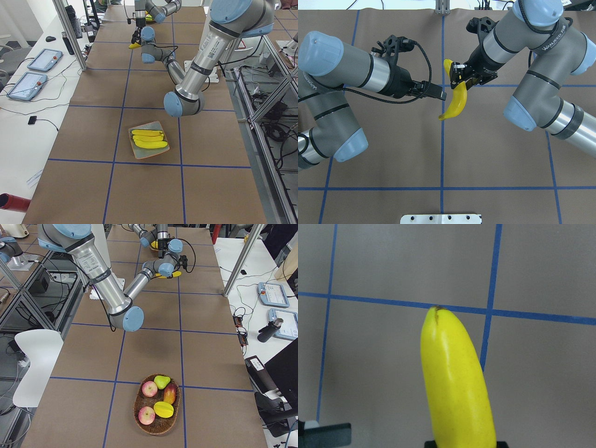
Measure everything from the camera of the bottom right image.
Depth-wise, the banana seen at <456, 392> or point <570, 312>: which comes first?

I'd say the banana seen at <456, 392>.

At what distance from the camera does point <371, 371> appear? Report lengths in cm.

That's 46.9 centimetres.

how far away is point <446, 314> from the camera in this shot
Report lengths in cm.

Close to 15.4 centimetres.

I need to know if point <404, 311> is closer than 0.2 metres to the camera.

No

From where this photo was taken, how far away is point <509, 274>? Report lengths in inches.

I'd say 13.6 inches.

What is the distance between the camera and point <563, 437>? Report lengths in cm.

31.4 centimetres from the camera.

